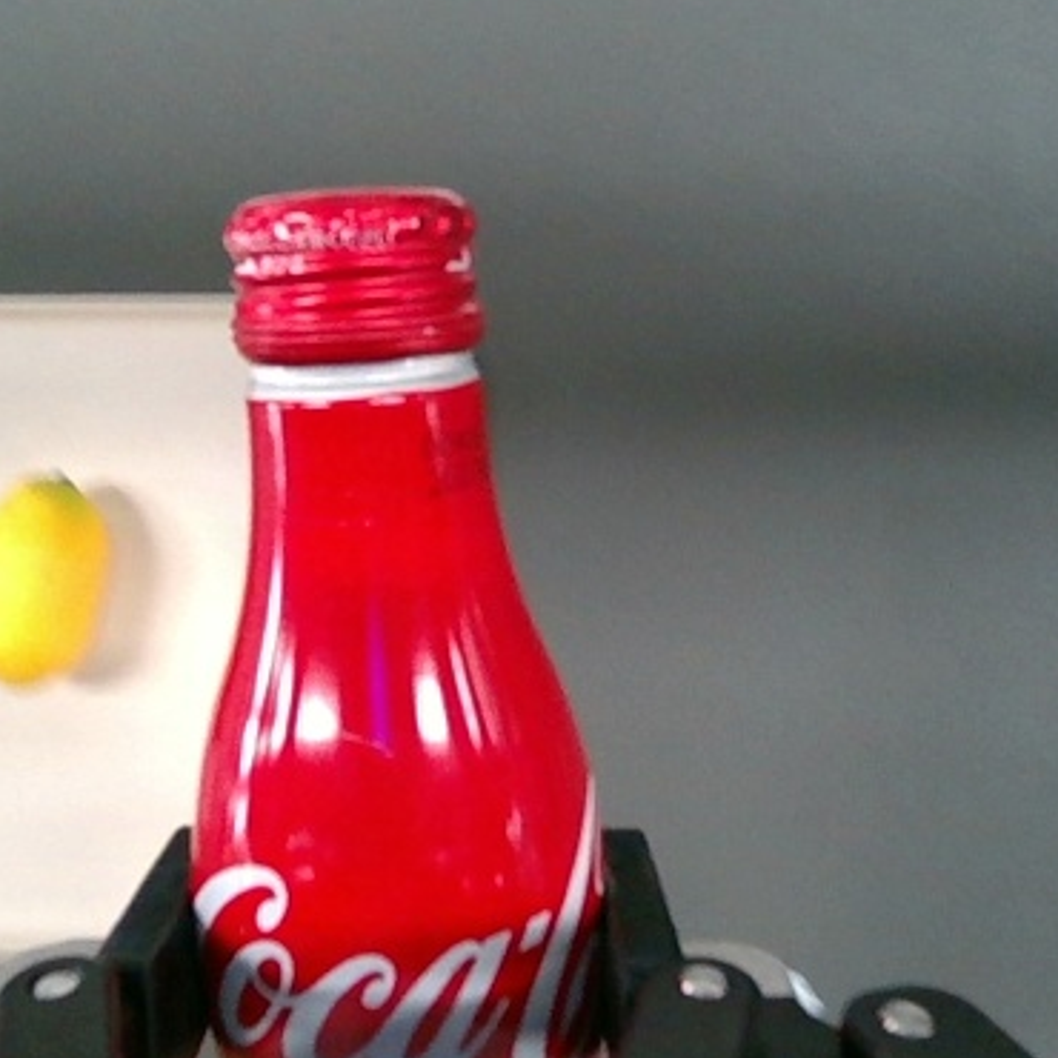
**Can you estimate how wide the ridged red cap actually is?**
0.02 m

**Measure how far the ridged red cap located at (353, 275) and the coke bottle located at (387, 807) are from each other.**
0.05 m

